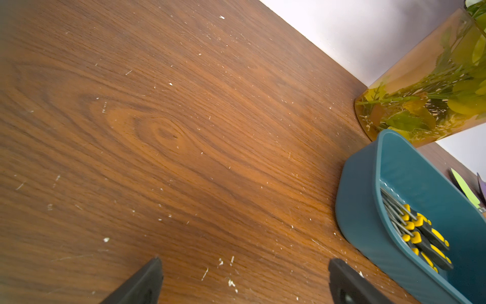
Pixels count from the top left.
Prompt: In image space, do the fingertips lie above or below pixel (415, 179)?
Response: below

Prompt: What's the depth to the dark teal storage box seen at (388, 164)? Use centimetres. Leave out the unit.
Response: 26.4

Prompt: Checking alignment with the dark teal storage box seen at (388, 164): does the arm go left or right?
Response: right

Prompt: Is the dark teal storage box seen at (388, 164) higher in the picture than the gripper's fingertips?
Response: yes

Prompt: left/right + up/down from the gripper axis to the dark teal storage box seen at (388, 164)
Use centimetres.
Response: 22.6 to the right and 3.0 down

